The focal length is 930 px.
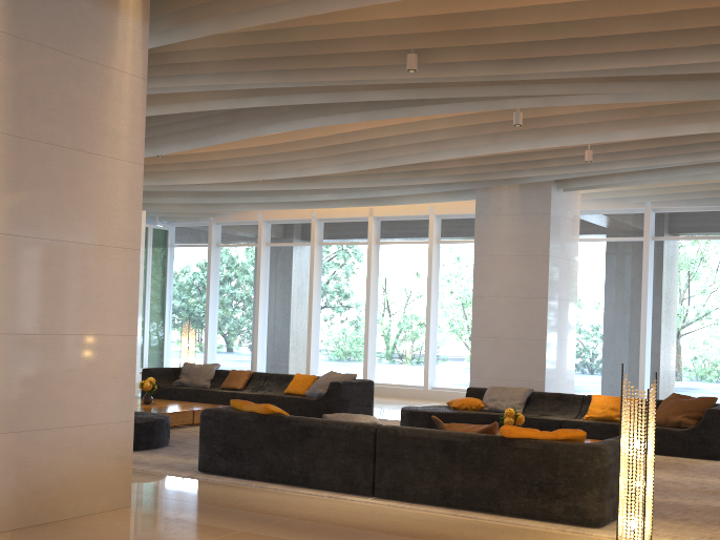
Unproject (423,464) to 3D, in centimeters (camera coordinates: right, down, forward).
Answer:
(49, 150, 707)

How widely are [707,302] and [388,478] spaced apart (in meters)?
9.46

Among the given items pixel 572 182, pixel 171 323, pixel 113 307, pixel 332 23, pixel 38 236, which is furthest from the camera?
pixel 171 323

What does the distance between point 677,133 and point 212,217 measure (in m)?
12.7

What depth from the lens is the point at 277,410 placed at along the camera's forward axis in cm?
802

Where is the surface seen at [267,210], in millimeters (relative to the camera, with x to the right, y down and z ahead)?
(-1930, -1232, 19790)

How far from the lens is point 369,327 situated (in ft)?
59.8

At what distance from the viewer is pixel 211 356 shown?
20.5 meters

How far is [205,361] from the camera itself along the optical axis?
67.1ft

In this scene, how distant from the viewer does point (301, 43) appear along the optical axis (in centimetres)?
812

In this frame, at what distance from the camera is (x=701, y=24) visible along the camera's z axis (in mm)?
6797

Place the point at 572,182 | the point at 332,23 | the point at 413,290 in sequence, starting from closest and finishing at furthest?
the point at 332,23
the point at 572,182
the point at 413,290

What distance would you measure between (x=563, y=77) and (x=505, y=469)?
330 cm

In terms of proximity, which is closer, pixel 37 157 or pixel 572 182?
pixel 37 157

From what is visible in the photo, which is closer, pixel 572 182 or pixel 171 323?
pixel 572 182

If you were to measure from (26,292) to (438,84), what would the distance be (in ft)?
13.8

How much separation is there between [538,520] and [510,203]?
8.06m

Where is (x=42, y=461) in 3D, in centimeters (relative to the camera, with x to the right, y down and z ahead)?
(-208, 126, 625)

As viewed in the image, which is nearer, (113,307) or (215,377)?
(113,307)

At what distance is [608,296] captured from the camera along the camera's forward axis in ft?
51.9

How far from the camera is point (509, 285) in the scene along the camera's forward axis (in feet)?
45.8

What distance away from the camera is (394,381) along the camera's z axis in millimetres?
18060

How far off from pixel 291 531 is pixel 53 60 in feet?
11.4
